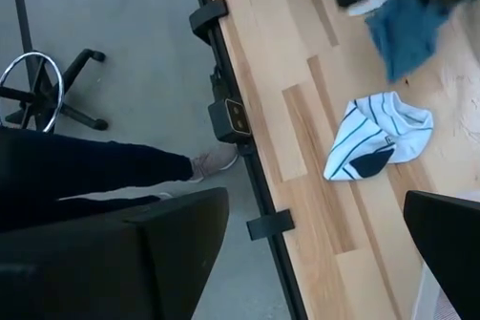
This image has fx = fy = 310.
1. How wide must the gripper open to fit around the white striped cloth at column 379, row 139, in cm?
Somewhere near 9.0 centimetres.
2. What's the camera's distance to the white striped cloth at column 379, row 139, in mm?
Somewhere near 342 millimetres.
